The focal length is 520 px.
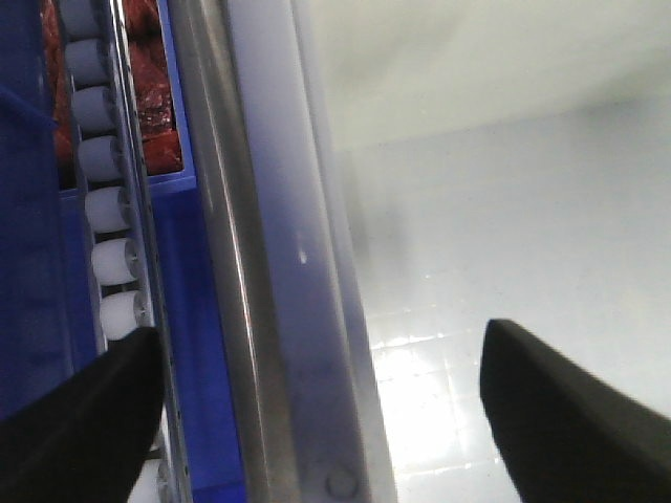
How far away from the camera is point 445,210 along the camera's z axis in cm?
32.1

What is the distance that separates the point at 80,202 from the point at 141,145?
55mm

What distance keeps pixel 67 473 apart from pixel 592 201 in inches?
12.88

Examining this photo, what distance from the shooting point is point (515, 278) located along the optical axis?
31.7cm

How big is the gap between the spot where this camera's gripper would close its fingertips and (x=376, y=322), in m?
0.196

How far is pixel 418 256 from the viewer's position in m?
0.317

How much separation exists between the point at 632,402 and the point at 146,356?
89 millimetres

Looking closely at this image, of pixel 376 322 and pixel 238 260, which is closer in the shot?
pixel 238 260

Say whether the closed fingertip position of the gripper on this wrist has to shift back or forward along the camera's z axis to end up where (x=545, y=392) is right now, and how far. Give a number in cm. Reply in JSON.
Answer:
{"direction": "back", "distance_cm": 2.8}

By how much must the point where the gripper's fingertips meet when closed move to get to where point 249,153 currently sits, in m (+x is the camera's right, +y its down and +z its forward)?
(-0.018, -0.048, 0.002)

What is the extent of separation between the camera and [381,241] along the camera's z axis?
0.318m

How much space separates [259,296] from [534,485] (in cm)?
6.5

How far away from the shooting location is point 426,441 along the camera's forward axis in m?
0.298

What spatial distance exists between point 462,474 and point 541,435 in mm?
227

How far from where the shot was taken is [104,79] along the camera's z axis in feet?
1.215

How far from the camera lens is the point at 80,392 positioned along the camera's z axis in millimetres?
86

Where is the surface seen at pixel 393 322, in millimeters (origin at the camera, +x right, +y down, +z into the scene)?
(43, 56, 312)

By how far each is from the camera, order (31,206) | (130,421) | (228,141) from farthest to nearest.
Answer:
(31,206) → (228,141) → (130,421)

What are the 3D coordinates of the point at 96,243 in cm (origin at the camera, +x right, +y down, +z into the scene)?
(-14.5, 0.9, 33.7)

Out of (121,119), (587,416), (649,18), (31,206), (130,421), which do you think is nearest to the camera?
(587,416)

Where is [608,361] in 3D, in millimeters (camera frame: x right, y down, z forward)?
(169, 77, 309)

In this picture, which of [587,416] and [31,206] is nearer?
[587,416]

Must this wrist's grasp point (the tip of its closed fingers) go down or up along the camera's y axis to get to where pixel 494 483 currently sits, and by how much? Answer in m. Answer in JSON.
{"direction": "down", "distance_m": 0.113}

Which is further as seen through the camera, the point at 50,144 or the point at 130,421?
the point at 50,144

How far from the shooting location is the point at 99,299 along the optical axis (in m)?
0.326

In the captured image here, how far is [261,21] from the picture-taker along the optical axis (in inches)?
4.87

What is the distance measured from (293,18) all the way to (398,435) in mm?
250
